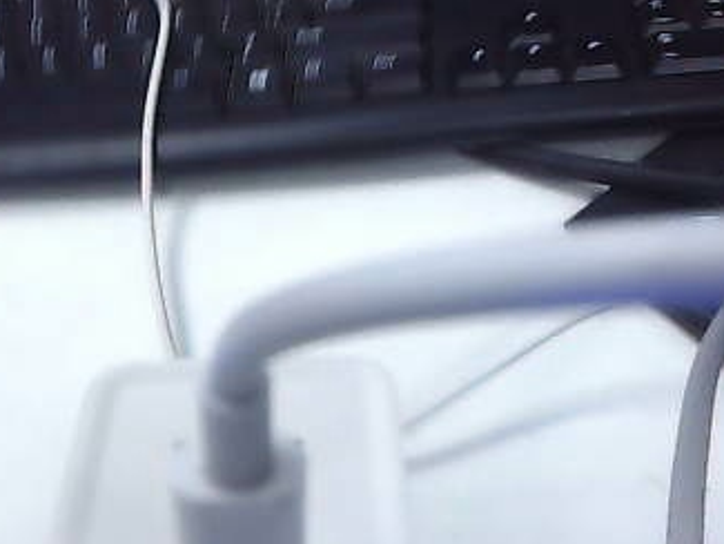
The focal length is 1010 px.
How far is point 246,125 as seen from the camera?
33.5 centimetres

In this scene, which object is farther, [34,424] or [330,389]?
[34,424]

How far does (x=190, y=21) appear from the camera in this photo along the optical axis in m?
0.370

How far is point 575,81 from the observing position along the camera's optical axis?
329 millimetres

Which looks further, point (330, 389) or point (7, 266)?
point (7, 266)

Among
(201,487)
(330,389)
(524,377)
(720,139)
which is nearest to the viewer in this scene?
(201,487)

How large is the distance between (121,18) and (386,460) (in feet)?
1.051

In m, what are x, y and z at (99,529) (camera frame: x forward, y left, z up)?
(0.087, 0.022, -0.022)

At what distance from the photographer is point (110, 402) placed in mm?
94

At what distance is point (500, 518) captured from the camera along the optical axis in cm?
25.8

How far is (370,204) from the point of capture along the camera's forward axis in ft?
1.117

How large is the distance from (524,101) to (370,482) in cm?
25.6

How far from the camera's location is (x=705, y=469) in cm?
25.9

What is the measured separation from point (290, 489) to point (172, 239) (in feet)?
0.890

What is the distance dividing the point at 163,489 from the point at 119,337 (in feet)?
0.762

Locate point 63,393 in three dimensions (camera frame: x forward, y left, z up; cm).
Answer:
(30.3, 8.9, -3.6)

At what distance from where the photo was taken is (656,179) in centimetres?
31.0

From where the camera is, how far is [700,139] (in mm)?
328

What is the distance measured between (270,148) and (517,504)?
144mm

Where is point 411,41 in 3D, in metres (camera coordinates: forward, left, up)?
(0.347, -0.017, 0.080)

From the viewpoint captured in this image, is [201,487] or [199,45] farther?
[199,45]

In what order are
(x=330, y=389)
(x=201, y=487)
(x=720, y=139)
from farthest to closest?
(x=720, y=139)
(x=330, y=389)
(x=201, y=487)

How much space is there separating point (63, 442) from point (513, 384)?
0.424 ft
